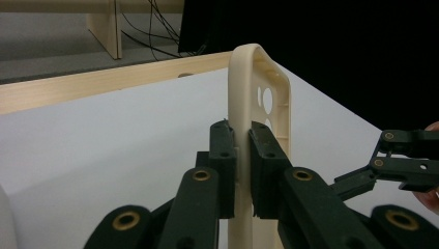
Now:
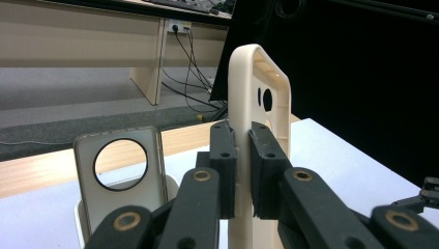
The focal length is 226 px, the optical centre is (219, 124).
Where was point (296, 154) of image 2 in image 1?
hidden
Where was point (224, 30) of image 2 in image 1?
out of view
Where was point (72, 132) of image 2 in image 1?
hidden
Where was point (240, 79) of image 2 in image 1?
moved
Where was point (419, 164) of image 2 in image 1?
[390, 110]
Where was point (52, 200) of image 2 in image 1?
out of view
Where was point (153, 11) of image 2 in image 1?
out of view
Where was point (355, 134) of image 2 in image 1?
[328, 82]
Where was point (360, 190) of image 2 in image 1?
[315, 137]
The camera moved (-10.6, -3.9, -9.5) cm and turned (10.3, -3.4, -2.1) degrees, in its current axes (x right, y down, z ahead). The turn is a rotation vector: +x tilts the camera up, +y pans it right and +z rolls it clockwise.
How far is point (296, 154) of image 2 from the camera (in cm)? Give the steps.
Same point in image 1: hidden, so can't triangulate
Depth ≈ 51.7 cm
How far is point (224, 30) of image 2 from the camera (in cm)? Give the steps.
Same point in image 1: out of view, so can't triangulate
Depth ≈ 172.6 cm
